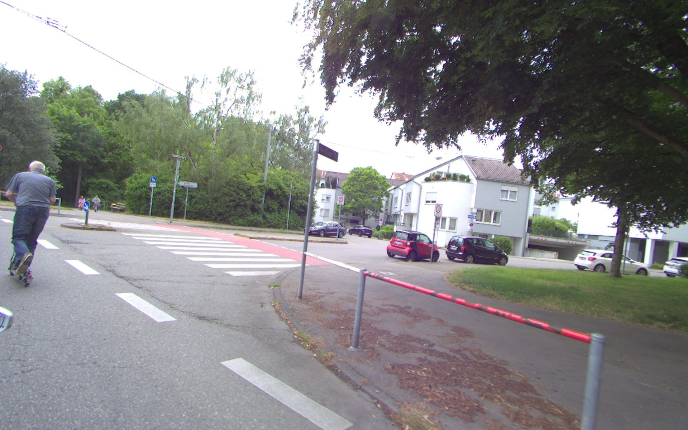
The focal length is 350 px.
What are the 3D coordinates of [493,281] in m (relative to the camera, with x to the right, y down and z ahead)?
(4.67, 1.72, 11.14)

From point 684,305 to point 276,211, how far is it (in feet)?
95.4

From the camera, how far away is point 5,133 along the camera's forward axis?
2564 cm

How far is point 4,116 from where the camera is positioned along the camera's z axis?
3018cm

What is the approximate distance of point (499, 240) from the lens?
34603 mm

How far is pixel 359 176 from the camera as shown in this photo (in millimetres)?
59317

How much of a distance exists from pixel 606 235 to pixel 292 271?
41.3 m

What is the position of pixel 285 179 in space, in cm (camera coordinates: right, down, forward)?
(-587, -426, 3454)

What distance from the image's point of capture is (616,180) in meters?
11.3

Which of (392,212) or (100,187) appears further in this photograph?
(392,212)

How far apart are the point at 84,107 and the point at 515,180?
174 ft

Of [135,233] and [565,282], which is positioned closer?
[565,282]

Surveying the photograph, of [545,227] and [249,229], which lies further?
[545,227]

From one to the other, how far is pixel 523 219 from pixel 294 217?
2442 cm

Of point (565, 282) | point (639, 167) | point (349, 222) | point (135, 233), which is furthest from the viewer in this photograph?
point (349, 222)

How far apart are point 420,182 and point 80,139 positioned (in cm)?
3788

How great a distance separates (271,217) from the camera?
3279cm

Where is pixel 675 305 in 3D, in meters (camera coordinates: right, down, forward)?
(8.59, 2.04, 9.22)

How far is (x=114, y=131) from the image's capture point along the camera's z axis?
4257 centimetres

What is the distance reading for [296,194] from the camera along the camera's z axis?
35.7m

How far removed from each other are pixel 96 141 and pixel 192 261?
3820cm

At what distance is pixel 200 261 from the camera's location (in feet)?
32.4

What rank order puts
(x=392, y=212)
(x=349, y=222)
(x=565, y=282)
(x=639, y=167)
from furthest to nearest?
1. (x=349, y=222)
2. (x=392, y=212)
3. (x=565, y=282)
4. (x=639, y=167)
